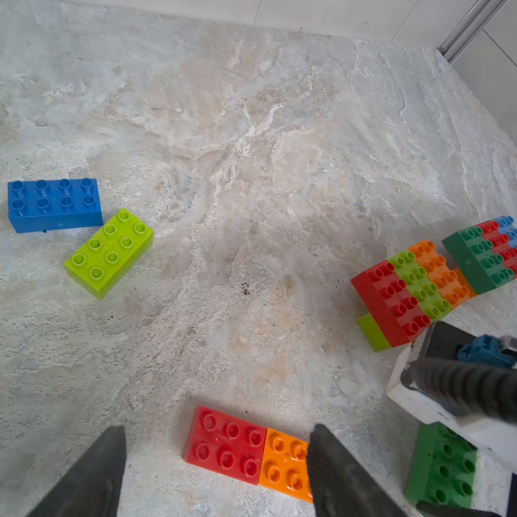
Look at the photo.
For a straight-on approach to the lime brick near <112, 250>, shift the end effector 3.0 inches left and 0.1 inches up.
Measured from the fingertips, the glossy orange brick near <284, 476> is 4.9 inches away.
Reaching the blue brick near <57, 203> means the fingers travel 4.7 inches left, 1.3 inches up and 6.1 inches forward.
